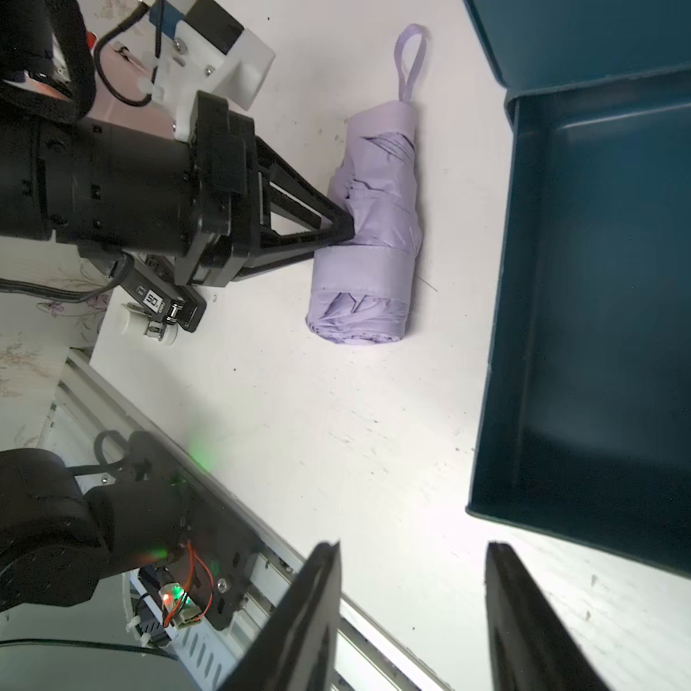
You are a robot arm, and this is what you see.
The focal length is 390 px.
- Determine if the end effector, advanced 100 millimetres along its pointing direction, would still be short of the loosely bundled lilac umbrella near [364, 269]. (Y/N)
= Y
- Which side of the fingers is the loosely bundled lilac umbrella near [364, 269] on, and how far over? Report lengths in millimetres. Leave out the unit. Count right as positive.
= -27
